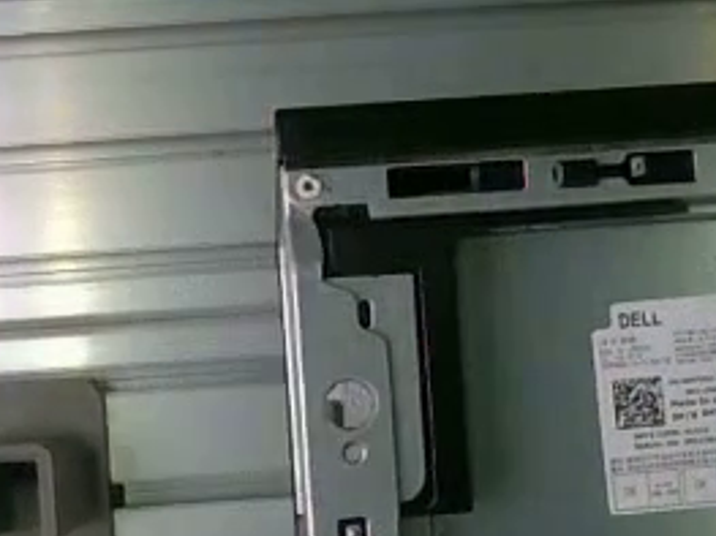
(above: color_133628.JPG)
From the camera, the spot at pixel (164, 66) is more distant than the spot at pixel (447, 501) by 166 mm.
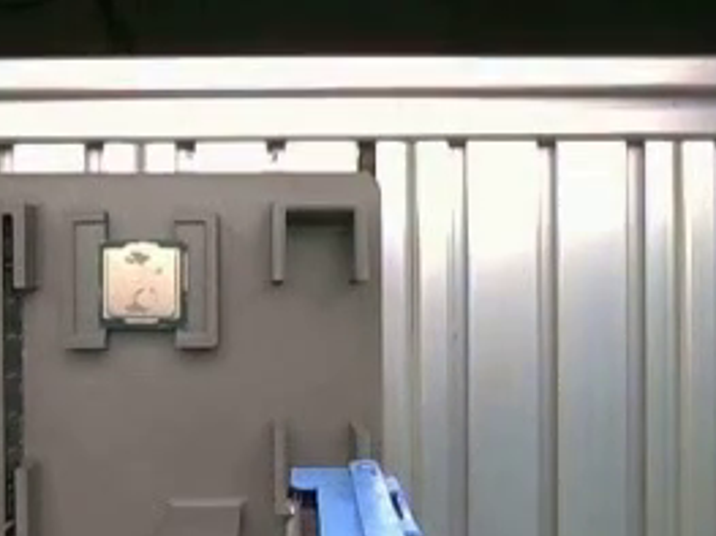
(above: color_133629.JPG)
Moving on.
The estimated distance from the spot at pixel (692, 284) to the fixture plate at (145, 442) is 248 mm.
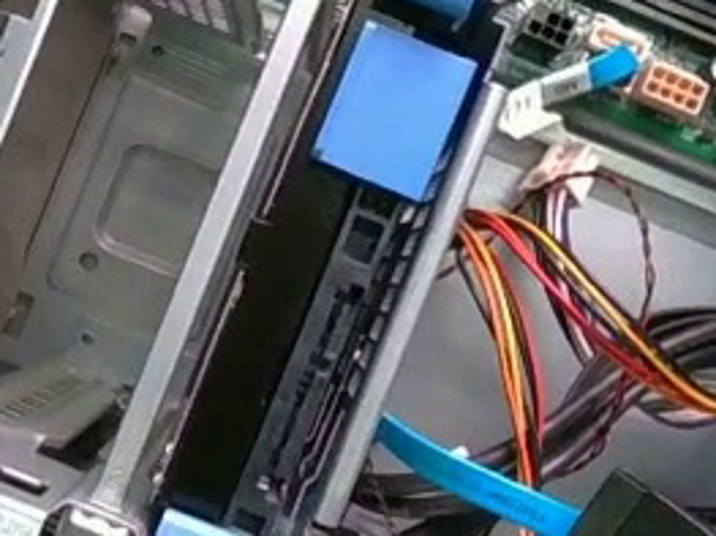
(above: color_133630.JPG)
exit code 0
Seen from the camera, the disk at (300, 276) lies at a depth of 193 mm.
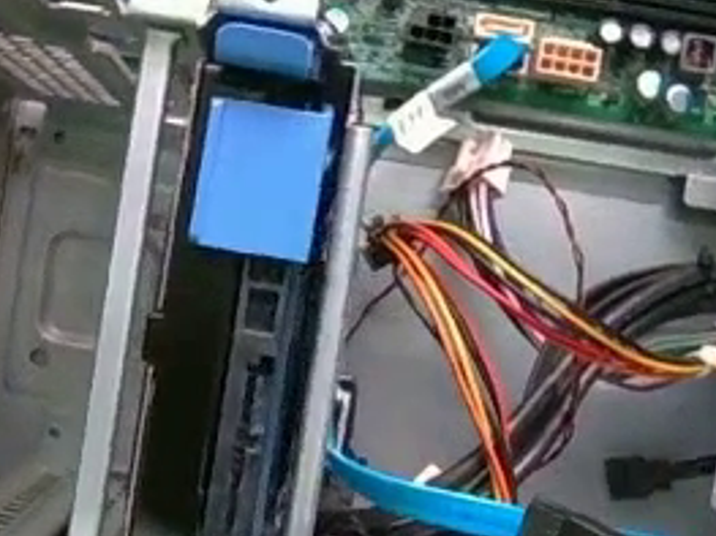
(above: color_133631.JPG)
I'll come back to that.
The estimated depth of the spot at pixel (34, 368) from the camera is 338 mm.
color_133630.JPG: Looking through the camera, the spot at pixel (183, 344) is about 191 mm away.
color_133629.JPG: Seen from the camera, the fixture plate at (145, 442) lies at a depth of 455 mm.
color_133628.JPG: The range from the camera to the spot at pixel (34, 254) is 368 mm.
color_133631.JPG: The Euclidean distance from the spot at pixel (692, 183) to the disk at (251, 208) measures 197 mm.
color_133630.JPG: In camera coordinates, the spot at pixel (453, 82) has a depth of 190 mm.
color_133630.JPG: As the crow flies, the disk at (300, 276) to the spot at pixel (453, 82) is 43 mm.
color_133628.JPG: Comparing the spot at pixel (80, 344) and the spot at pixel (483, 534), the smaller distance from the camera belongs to the spot at pixel (483, 534).
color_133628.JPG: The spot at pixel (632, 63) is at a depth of 388 mm.
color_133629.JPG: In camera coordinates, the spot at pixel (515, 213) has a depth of 475 mm.
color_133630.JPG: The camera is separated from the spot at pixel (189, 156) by 341 mm.
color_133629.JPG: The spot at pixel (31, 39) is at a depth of 1268 mm.
